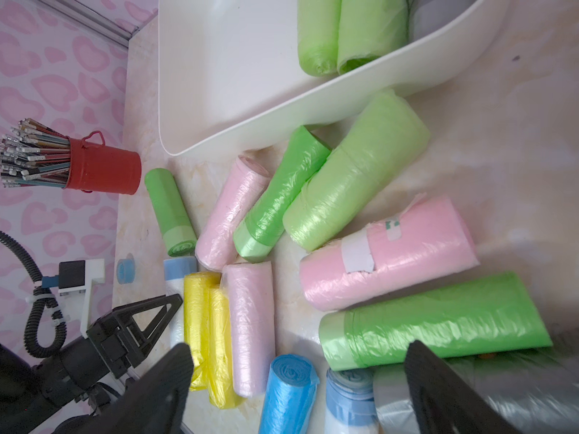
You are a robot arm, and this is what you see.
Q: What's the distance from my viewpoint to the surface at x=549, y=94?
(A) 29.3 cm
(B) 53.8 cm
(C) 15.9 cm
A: C
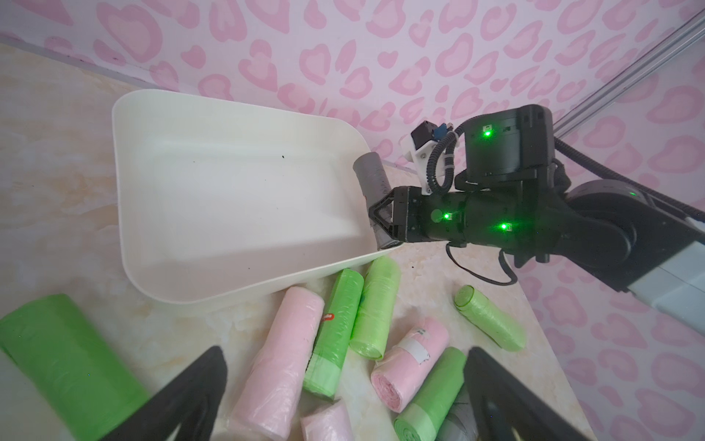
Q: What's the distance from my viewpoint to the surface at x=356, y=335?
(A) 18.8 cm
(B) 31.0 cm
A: B
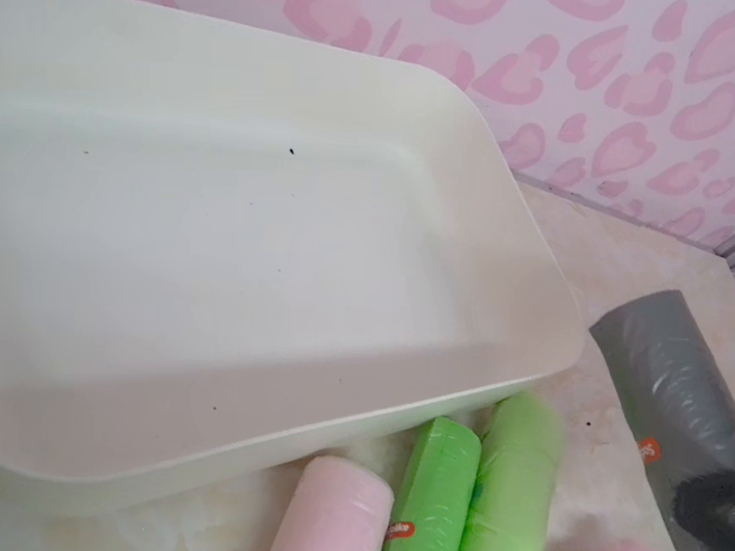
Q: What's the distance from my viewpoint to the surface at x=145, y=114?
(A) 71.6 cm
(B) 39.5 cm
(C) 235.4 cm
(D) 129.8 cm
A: B
